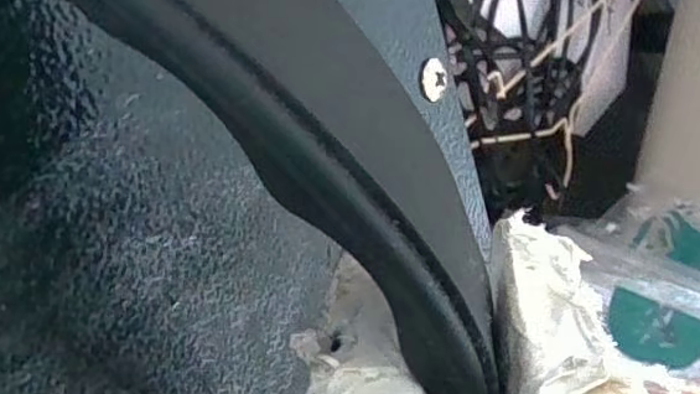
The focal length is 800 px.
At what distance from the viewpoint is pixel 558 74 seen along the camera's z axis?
2.596 feet

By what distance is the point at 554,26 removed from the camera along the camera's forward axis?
768mm

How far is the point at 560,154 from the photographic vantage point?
83.1 cm

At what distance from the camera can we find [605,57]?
2.801 feet

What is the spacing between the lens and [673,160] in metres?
0.760

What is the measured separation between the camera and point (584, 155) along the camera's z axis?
2.765 ft

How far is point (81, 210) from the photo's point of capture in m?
0.162

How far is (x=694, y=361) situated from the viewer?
56.6cm
